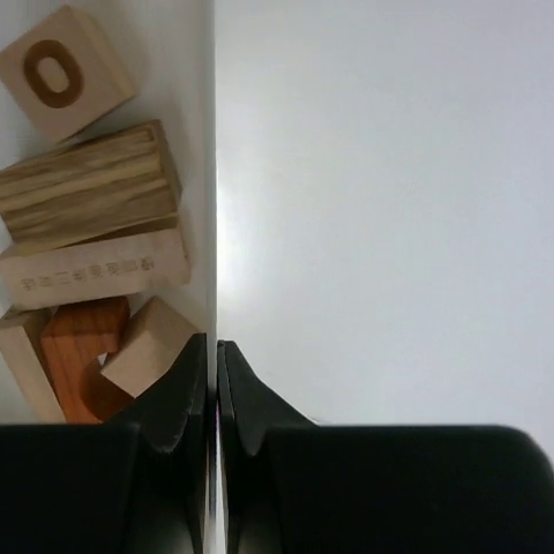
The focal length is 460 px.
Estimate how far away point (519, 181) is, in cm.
22.0
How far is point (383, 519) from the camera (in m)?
0.029
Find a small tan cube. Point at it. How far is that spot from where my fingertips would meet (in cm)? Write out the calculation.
Where the fingertips would meet: at (209, 348), depth: about 14.9 cm
Small tan cube: at (62, 72), depth: about 13.8 cm
Ahead = object depth - fingertip depth = 13.8 - 14.9 = -1.1 cm
Right of the fingertips: about -4.5 cm
Down from the fingertips: about -8.6 cm
Distance = sqrt(ahead^2 + right^2 + down^2) = sqrt((-1.1)^2 + (-4.5)^2 + (-8.6)^2) = 9.8 cm
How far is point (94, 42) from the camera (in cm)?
13.7
